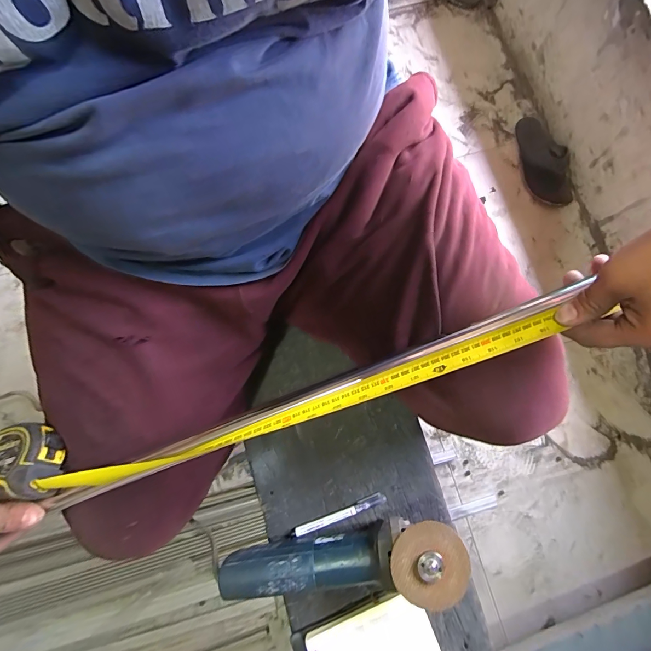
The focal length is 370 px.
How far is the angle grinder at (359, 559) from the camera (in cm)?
44.6
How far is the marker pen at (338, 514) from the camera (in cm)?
50.3
